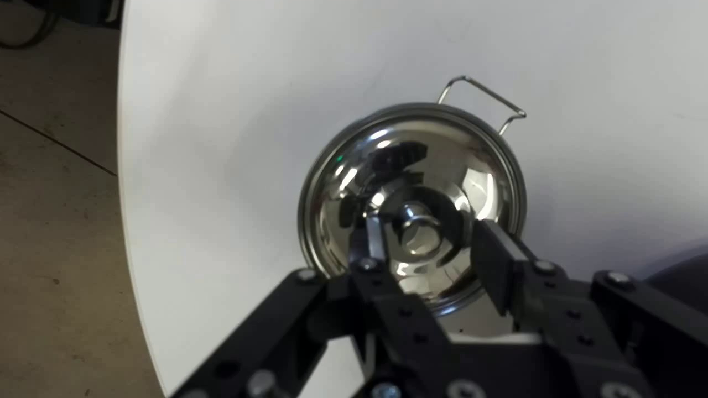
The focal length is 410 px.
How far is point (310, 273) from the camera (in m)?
0.119
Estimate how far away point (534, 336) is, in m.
0.104
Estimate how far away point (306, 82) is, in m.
0.202
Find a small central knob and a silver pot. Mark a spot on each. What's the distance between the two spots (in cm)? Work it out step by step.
Small central knob: at (418, 235), depth ≈ 17.8 cm
Silver pot: at (416, 167), depth ≈ 17.8 cm
Difference in the image plane ≈ 3.0 cm
Depth difference = 17.8 − 17.8 = 0.0 cm
Straight-line distance = √(difference in the image plane² + depth difference²) = √(3.0² + 0.0²) = 3.0 cm
